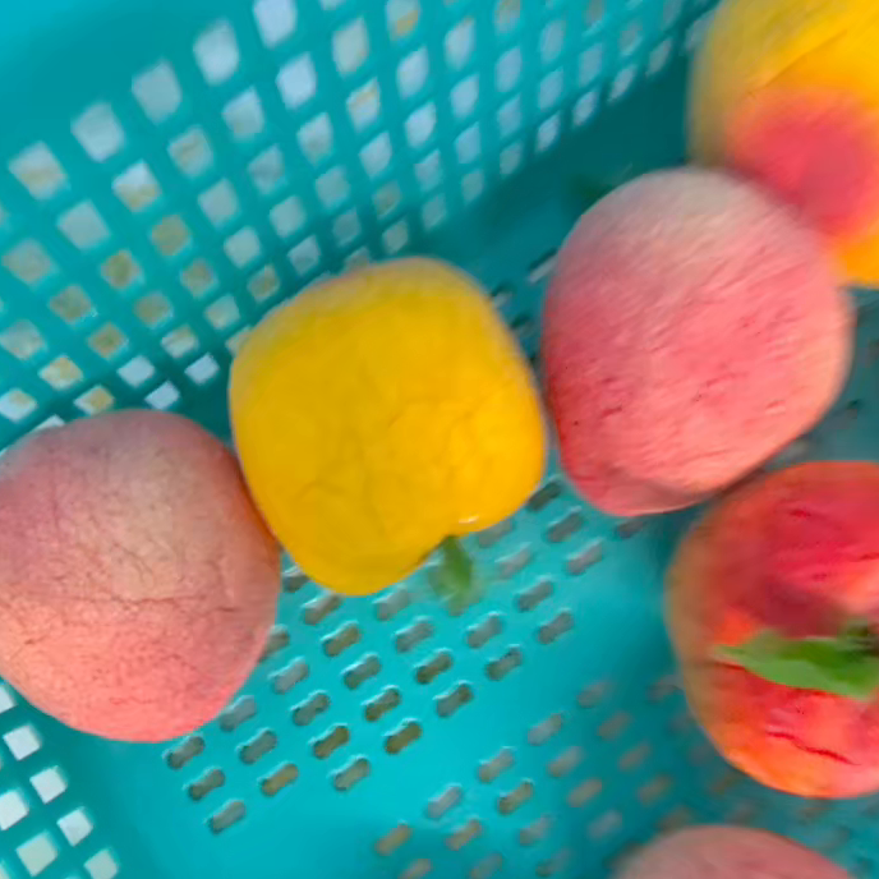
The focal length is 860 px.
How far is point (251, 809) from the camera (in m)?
0.21
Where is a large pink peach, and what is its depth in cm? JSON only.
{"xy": [111, 562], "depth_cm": 15.1}
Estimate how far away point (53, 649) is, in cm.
15.3
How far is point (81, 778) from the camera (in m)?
0.19
